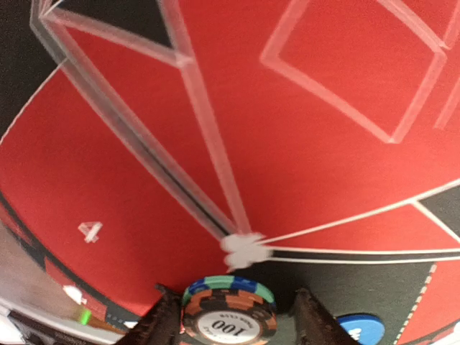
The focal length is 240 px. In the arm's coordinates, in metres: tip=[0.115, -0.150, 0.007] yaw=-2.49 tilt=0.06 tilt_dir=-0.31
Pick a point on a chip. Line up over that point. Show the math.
Chip: pixel (223, 316)
Where the gripper would land: (239, 303)
Offset right in the picture ≈ -0.006 m
Offset up in the picture ≈ 0.003 m
Picture right, in the arm's axes = (cos(yaw), sin(yaw)) = (cos(-2.49), sin(-2.49)) = (-0.795, -0.606)
Picture up, in the arm's axes = (-sin(yaw), cos(yaw)) = (0.606, -0.795)
Move = offset right × picture right + offset up × picture up = -0.006 × (-0.795, -0.606) + 0.003 × (0.606, -0.795) = (0.007, 0.001) m
New position = tip + move = (0.115, -0.150) + (0.007, 0.001) = (0.122, -0.149) m
Length of the move = √(0.007² + 0.001²) = 0.007 m
Already lined up (within 0.02 m)? 0.007 < 0.02, so yes
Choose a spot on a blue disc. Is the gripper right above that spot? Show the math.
Blue disc: pixel (364, 327)
Where the gripper would land: (239, 303)
Offset right in the picture ≈ 0.063 m
Offset up in the picture ≈ -0.022 m
Picture right, in the arm's axes = (cos(yaw), sin(yaw)) = (cos(-2.49), sin(-2.49)) = (-0.795, -0.606)
Picture up, in the arm's axes = (-sin(yaw), cos(yaw)) = (0.606, -0.795)
Move = offset right × picture right + offset up × picture up = 0.063 × (-0.795, -0.606) + (-0.022) × (0.606, -0.795) = (-0.063, -0.021) m
New position = tip + move = (0.115, -0.150) + (-0.063, -0.021) = (0.052, -0.171) m
Length of the move = √((-0.063)² + (-0.021)²) = 0.066 m
Lined up (within 0.02 m)? 0.066 ≥ 0.02, so no
